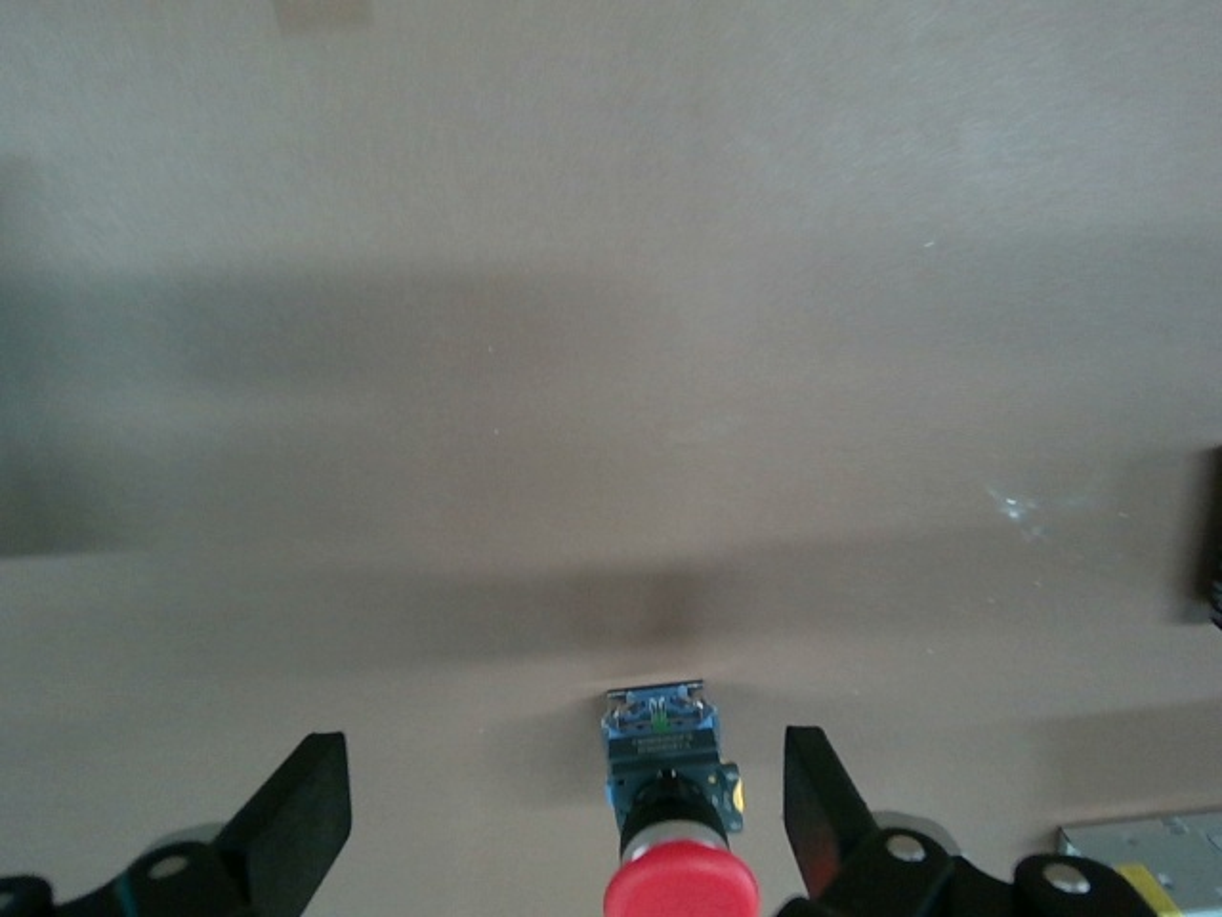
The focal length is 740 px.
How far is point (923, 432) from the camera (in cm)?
22.2
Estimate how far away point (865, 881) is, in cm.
9.7
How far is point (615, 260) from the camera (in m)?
0.203
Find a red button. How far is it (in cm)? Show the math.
Pixel: (680, 879)
Endpoints: (613, 878), (755, 878)
Span in the image = 755 - 613 = 142 px
Physical span ~ 3.5 cm
Distance from the camera = focal length * physical span / span in the image = 740 * 3.5 / 142 = 18.2 cm
